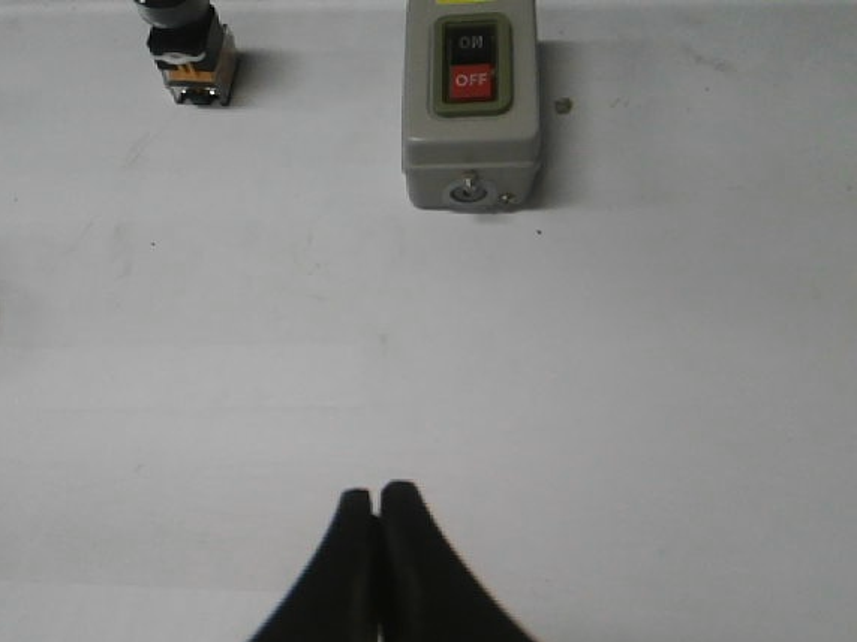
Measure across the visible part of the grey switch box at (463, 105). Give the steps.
True size ≈ 5.7 cm
Opposite edges: (403, 105), (538, 105)
Size in the image = 538 − 403 = 135 px
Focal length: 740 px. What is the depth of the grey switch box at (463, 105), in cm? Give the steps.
Depth = focal length × true size / size in the image = 740 × 5.7 / 135 = 31.2 cm
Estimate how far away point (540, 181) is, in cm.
35.6
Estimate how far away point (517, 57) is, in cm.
32.3
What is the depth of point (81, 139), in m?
0.389
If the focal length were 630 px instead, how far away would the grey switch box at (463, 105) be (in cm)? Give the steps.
Depth = focal length × true size / size in the image = 630 × 5.7 / 135 = 26.6 cm
